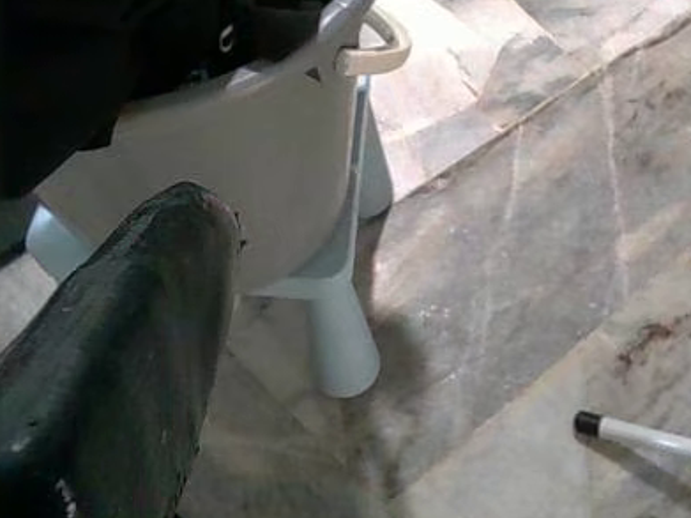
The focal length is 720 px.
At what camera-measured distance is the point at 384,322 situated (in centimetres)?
92.8

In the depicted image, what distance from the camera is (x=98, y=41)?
30.3 centimetres

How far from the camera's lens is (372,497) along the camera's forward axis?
839 millimetres

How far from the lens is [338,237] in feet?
2.210

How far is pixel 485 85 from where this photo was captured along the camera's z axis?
3.582 ft

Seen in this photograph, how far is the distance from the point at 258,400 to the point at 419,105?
49.7 centimetres

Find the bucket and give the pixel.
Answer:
[258,144]

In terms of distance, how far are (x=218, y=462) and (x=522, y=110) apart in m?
0.656

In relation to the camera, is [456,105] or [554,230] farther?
[456,105]

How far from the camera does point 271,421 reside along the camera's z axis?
2.895 feet

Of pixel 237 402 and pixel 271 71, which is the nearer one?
pixel 271 71

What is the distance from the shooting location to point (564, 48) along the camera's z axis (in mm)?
1117

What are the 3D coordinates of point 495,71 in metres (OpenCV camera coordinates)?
(0.239, -0.297, 1.103)

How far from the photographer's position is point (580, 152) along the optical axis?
1.028 meters

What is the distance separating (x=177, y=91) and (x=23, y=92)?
3.33 inches

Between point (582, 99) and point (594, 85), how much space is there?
0.037m

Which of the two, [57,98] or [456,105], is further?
[456,105]

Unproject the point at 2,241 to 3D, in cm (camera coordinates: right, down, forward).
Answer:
(-44.3, -2.4, 97.3)
